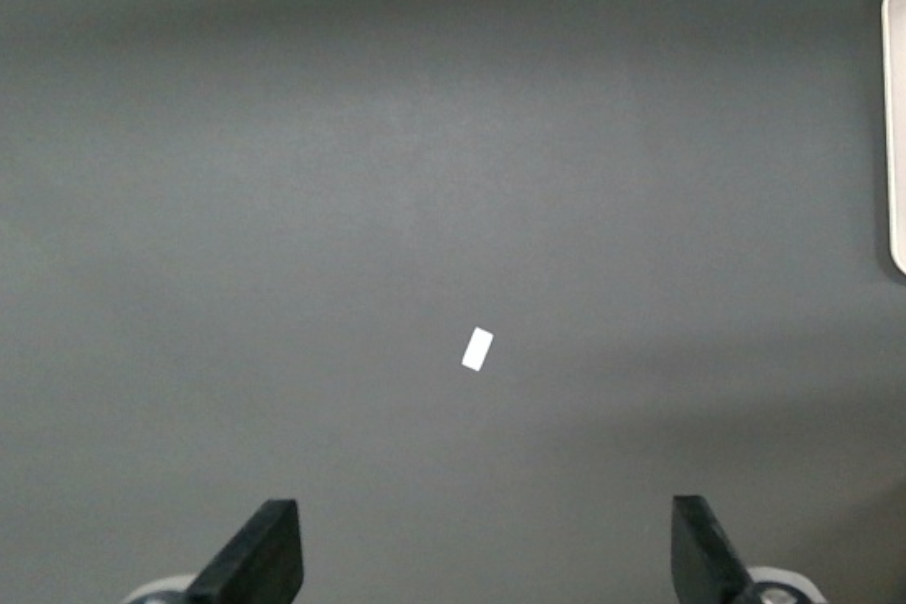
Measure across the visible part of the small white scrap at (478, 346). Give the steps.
Real size: about 3.7 cm
Edges: (470, 368), (485, 329)
Size in pixels = sqrt((485 - 470)^2 + (368 - 329)^2) = 42 px
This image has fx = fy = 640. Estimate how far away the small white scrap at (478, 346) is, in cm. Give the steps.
Depth = focal length * real size / size in pixels = 640 * 3.7 / 42 = 56.4 cm
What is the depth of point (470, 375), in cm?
56.7
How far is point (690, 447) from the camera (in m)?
0.570
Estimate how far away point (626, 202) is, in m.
0.544
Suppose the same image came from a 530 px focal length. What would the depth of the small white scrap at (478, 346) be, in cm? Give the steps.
Depth = focal length * real size / size in pixels = 530 * 3.7 / 42 = 46.7 cm
